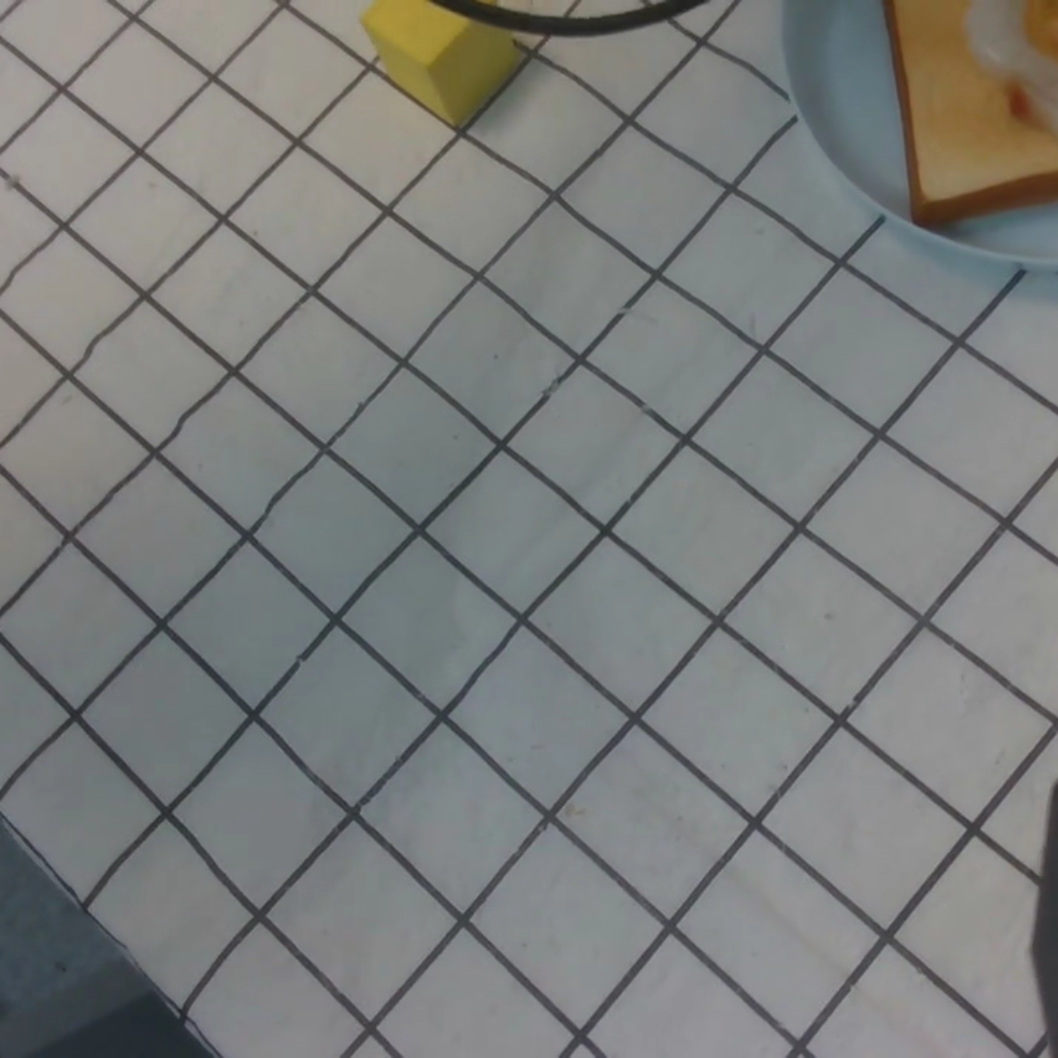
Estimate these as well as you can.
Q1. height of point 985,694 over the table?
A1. Its height is 0 millimeters.

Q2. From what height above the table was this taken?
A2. The camera is at 404 millimeters.

